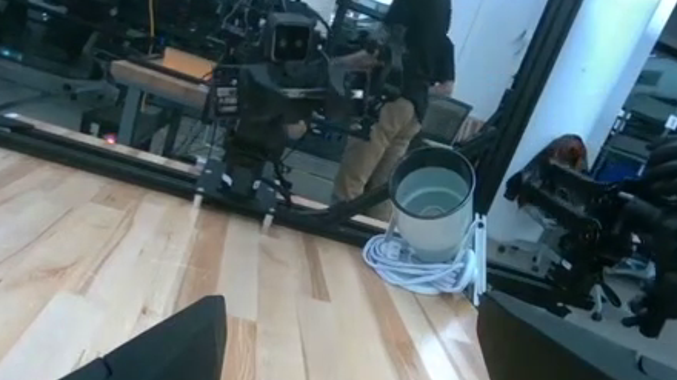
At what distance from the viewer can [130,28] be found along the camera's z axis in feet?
12.78

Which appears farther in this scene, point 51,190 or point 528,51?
point 528,51

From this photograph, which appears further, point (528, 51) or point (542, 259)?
point (542, 259)

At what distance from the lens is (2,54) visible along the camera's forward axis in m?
4.14

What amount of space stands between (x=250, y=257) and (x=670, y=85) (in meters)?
5.78

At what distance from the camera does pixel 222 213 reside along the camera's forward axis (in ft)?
2.38

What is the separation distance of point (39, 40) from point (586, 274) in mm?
4556

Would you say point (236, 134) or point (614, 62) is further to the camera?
point (614, 62)

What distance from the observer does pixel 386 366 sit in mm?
478

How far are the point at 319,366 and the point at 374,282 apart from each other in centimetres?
24.6

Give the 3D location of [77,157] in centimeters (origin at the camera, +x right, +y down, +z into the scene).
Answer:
(-37.5, -4.7, 70.2)

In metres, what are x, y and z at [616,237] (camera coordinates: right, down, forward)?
(0.460, 0.080, 0.842)

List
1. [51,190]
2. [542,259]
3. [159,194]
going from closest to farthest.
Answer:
[51,190] → [159,194] → [542,259]

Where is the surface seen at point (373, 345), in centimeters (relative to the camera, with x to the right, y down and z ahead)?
(3.6, 16.2, 50.9)

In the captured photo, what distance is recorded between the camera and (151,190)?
719 millimetres

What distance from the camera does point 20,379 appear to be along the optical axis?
0.998 ft

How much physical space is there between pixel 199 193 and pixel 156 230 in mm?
137

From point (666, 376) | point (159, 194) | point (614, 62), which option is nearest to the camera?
point (666, 376)

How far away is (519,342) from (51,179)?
67.5cm

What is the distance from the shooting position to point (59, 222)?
52.6cm

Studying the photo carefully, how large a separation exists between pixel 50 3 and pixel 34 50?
44.3cm

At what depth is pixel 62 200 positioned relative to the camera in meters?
0.58

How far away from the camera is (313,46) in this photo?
58.8cm
